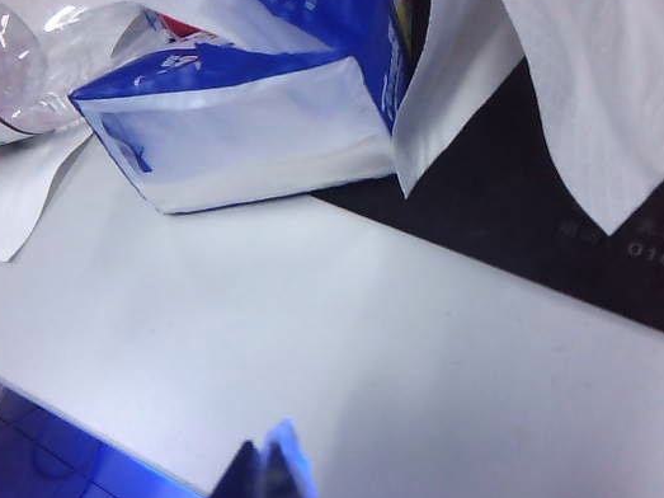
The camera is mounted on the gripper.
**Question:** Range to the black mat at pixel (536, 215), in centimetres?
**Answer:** ~16.6 cm

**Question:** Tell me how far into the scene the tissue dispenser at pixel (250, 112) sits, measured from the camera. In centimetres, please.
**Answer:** ~16.4 cm

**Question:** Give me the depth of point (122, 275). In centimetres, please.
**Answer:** ~21.2 cm

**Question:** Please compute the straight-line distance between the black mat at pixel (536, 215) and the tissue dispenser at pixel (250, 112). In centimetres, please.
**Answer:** ~8.7 cm

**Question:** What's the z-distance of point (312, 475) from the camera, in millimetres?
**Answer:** ~154 mm

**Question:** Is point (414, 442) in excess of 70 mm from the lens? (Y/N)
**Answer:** Y

